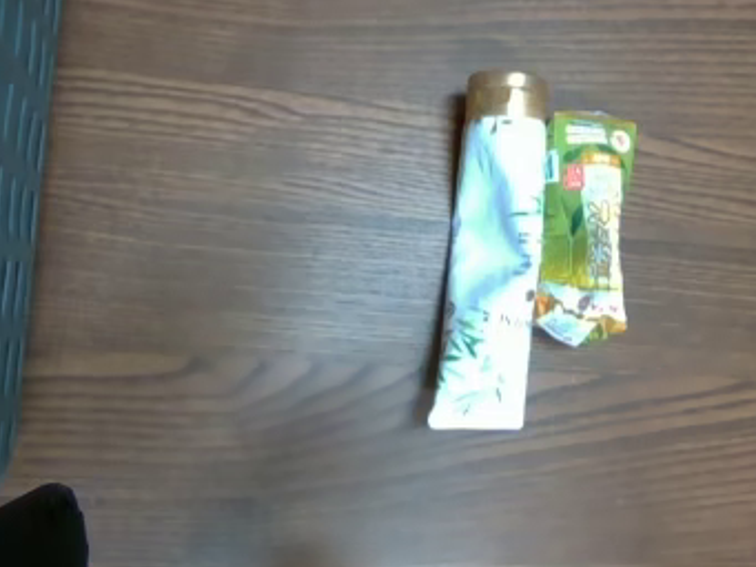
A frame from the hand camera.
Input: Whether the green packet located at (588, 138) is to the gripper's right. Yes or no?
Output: yes
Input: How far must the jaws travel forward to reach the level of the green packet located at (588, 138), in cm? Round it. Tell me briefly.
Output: 35 centimeters or so.
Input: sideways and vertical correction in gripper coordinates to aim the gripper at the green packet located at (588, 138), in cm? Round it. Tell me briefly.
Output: It's 8 centimeters right and 5 centimeters down.
